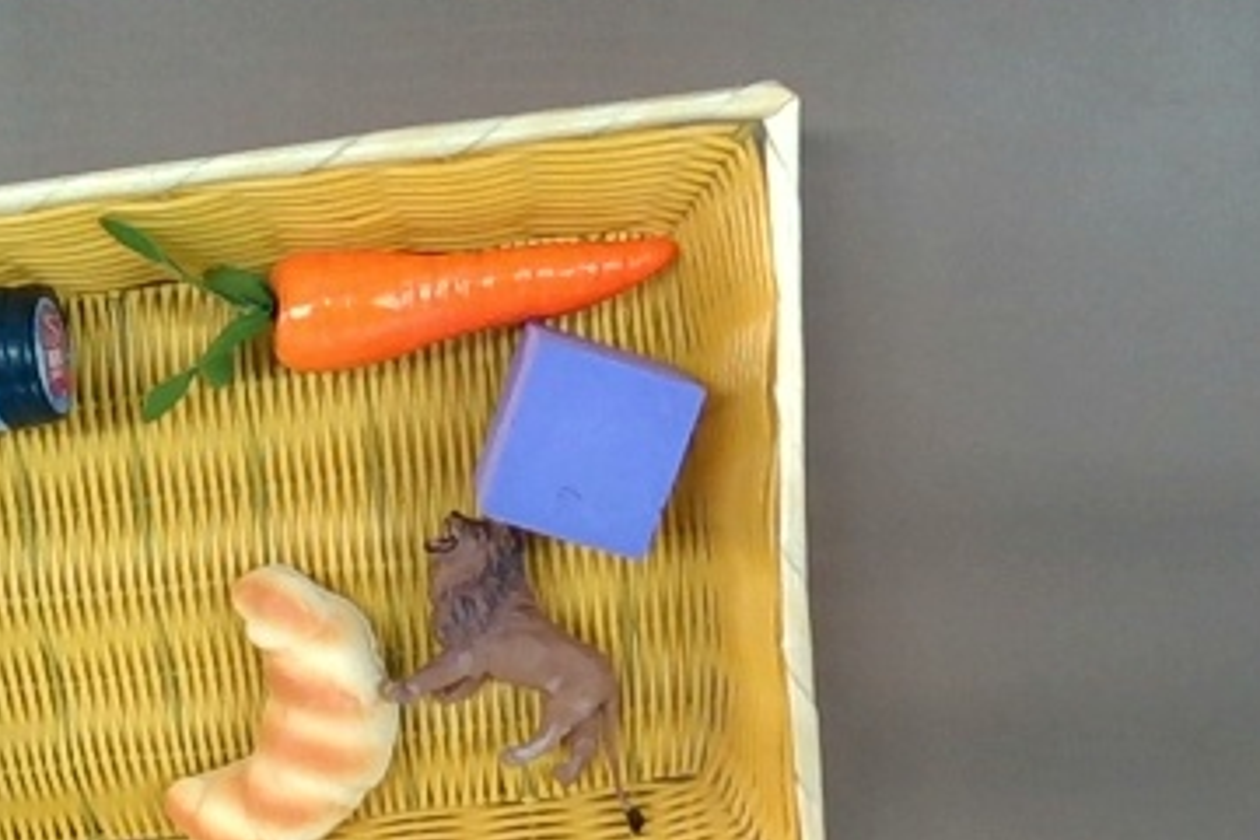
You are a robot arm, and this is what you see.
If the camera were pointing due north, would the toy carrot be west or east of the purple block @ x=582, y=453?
west
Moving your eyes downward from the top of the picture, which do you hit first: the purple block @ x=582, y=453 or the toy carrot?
the toy carrot
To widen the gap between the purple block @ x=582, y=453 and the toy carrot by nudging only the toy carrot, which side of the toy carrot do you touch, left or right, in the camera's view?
right
